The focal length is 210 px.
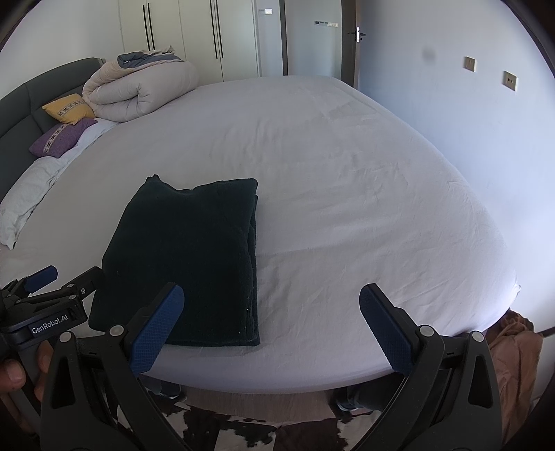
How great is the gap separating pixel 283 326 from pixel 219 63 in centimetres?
256.4

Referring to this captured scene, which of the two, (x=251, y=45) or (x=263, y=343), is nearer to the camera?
(x=263, y=343)

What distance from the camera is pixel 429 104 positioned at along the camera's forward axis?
1.009m

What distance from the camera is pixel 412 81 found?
3.588 ft

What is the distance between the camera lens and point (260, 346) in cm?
27.2

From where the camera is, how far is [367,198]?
480 millimetres

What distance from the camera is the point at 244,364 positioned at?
252 mm

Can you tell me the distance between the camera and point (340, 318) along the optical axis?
0.974 ft

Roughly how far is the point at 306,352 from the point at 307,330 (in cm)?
3.6

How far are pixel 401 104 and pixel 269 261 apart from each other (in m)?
1.739

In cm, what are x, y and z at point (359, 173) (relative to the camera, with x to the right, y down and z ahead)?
(23.6, -13.8, 54.7)

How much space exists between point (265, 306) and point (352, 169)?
44.0 cm

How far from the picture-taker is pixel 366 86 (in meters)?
1.703

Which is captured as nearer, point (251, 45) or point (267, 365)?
point (267, 365)

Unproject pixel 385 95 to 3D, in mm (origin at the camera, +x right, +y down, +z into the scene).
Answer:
(1004, -1148, 1469)

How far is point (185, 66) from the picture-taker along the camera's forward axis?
1201 millimetres

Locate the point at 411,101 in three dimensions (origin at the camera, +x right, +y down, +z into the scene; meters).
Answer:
(1.055, -0.929, 1.182)

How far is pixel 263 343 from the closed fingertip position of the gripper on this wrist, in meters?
0.202

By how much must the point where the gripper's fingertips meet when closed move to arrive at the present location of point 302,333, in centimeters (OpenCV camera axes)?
(4.1, 12.7, 15.5)

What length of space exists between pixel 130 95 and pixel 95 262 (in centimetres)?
120.2

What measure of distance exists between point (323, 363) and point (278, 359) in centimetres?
6.4

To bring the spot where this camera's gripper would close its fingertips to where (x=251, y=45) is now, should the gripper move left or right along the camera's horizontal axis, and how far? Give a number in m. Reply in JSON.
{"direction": "left", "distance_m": 0.246}

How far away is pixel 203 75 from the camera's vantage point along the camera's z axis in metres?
1.913
